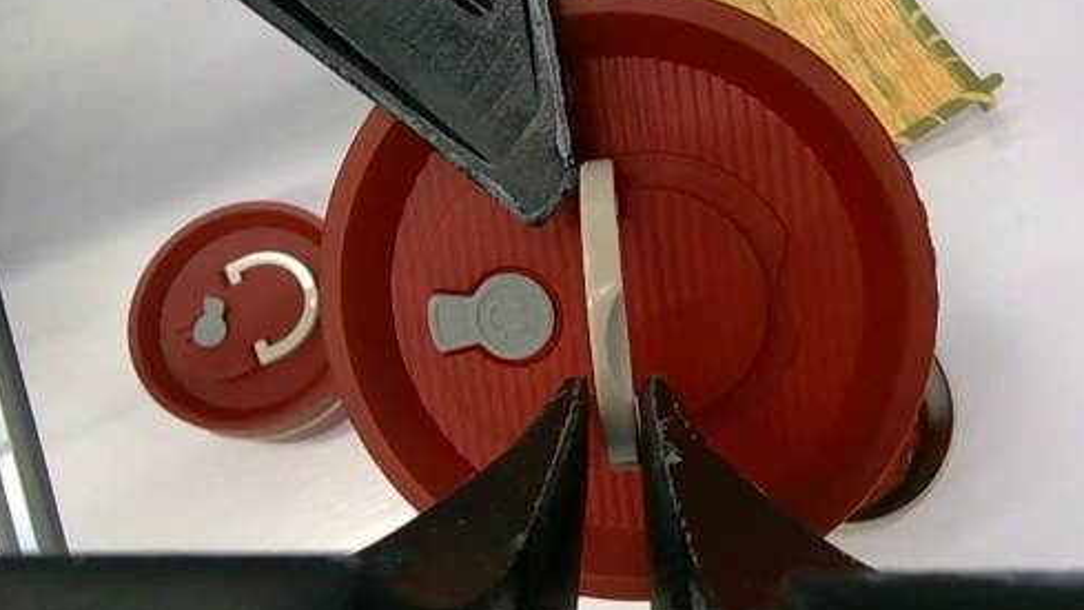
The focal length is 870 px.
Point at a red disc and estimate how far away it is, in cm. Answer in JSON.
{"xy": [225, 336], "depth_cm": 41.3}
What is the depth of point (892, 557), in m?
0.437
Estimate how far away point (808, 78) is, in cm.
15.1
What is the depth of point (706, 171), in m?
0.162
